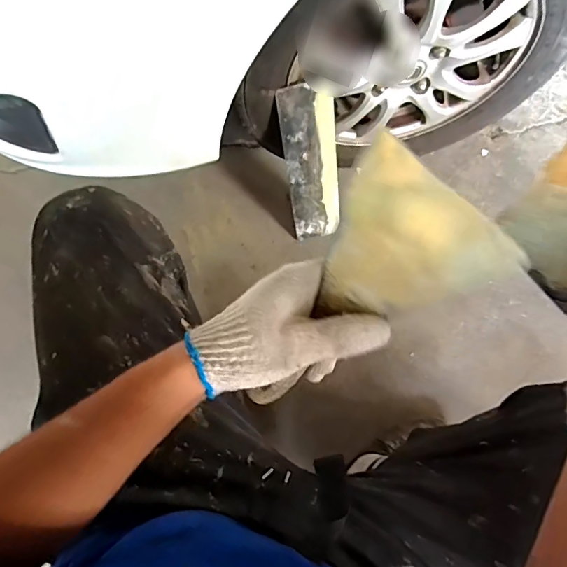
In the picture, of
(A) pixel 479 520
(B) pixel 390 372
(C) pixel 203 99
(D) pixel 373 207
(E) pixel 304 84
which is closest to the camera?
(D) pixel 373 207

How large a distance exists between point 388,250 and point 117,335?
11.68 inches

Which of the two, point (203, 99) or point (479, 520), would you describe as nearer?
point (479, 520)

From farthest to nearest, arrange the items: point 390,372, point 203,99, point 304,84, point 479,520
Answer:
point 390,372, point 304,84, point 203,99, point 479,520

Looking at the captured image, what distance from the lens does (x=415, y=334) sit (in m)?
0.875

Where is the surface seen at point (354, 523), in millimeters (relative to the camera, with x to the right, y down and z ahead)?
(67, 226, 441)

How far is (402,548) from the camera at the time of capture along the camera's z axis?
0.429m

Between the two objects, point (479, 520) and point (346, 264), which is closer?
point (346, 264)

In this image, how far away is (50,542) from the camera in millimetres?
333

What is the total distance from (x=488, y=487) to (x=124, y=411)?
1.092ft

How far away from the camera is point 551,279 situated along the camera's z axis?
0.291 m

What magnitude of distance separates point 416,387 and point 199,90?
0.617m

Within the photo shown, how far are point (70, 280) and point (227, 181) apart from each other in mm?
578

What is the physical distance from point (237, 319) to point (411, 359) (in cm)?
63.5

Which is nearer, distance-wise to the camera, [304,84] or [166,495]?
[166,495]

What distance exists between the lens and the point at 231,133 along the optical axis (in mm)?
1000

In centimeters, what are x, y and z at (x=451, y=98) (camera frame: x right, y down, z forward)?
(30.5, -33.7, 85.4)

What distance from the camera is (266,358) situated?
0.299 meters

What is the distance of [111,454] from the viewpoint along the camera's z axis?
0.319m

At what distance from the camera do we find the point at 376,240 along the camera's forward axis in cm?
29.5

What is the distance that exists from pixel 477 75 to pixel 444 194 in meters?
0.650

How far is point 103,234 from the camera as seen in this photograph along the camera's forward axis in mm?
480

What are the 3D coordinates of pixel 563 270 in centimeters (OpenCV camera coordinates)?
(16.7, -0.8, 28.0)
